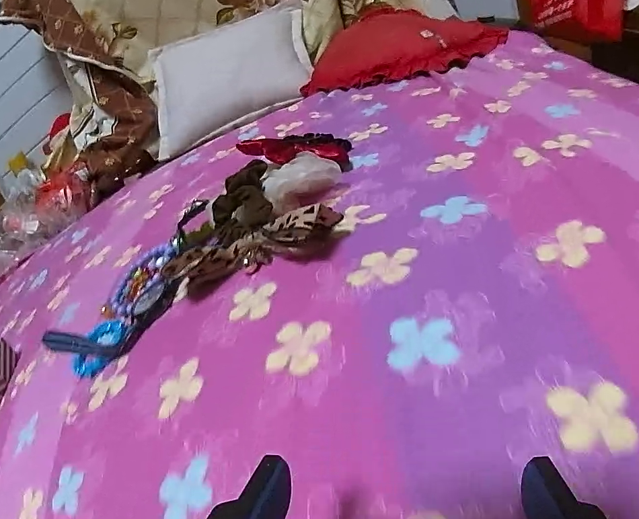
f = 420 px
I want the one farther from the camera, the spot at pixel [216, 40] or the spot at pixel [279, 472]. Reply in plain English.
Looks like the spot at pixel [216, 40].
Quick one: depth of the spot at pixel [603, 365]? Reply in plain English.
Estimated at 15.0 cm.
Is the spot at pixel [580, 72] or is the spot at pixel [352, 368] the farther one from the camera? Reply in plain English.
The spot at pixel [580, 72] is further.
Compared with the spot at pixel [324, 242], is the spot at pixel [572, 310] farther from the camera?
no
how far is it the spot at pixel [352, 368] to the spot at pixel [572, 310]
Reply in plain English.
Close to 11.8 cm.
